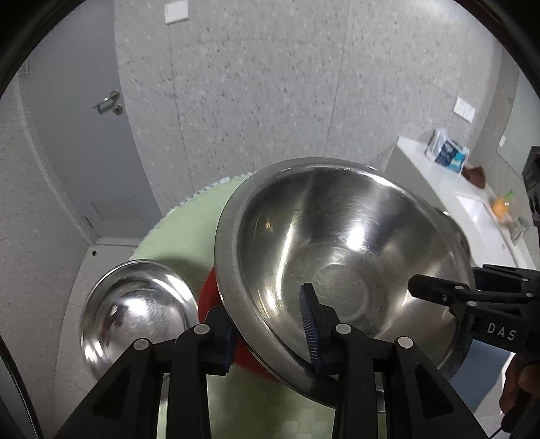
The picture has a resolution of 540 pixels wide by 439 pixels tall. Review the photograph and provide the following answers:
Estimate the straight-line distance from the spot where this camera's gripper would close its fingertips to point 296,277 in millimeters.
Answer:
77

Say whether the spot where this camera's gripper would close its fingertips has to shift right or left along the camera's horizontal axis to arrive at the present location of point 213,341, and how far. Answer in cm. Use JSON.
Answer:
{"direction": "left", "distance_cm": 2.4}

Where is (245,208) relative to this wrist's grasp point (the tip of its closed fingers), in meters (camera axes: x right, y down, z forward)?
(-0.016, -0.049, 0.025)

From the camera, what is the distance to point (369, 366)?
0.189ft

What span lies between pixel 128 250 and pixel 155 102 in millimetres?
1023

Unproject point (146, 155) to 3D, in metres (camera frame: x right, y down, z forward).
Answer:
(-0.450, -0.269, 0.661)

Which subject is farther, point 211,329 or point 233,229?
point 233,229

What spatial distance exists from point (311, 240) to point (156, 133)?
26.01 inches

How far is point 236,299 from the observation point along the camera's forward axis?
10.6cm

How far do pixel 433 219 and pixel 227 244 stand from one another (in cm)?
22.3

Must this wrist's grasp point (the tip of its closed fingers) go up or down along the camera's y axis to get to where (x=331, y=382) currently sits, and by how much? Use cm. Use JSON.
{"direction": "down", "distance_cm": 3.7}

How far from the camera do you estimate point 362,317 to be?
0.189 meters

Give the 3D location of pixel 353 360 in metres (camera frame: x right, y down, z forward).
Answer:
(0.032, 0.049, 0.062)

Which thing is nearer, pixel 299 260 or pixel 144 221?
pixel 299 260

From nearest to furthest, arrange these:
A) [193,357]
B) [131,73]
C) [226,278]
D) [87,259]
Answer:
[193,357]
[226,278]
[131,73]
[87,259]

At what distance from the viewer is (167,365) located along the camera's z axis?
67 millimetres

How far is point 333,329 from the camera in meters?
0.083

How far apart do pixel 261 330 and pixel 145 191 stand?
92.1 centimetres

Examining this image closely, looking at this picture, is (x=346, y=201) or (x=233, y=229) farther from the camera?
(x=346, y=201)

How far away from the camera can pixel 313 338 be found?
8.5 centimetres

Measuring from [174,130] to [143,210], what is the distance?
1.610 feet

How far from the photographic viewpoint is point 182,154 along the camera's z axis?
670 millimetres

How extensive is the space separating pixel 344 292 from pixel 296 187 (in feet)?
0.391

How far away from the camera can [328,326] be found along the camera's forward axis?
88 millimetres

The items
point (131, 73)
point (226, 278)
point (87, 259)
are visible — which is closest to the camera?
point (226, 278)

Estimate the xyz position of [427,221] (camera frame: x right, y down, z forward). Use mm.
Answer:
(183, -7, 190)

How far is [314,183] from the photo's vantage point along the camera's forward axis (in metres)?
0.205
